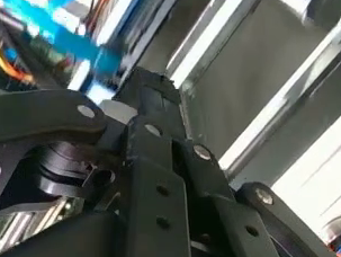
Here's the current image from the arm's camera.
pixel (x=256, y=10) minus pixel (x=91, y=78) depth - 121 mm.
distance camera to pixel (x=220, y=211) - 99 mm.
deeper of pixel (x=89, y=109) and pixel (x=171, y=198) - Pixel (x=89, y=109).
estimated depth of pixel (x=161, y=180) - 94 mm.
